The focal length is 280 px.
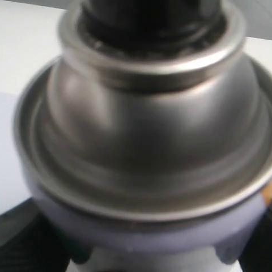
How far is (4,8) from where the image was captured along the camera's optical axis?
0.384 meters

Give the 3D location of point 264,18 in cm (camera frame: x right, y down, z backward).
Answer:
(18.5, -16.8, -39.0)

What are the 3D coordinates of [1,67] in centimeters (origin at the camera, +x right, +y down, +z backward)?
(-13.7, -7.0, -29.3)

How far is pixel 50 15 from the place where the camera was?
372 mm

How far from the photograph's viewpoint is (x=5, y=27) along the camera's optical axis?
349 millimetres

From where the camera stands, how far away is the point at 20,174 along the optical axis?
20.8cm

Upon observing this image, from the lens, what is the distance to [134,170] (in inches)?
3.97

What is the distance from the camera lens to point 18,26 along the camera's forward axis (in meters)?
0.350

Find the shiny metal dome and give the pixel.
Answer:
[151, 118]

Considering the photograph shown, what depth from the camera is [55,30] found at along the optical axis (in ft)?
1.133

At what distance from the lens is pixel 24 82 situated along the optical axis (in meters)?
0.278

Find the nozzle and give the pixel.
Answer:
(151,17)

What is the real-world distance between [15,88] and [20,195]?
12.0 centimetres
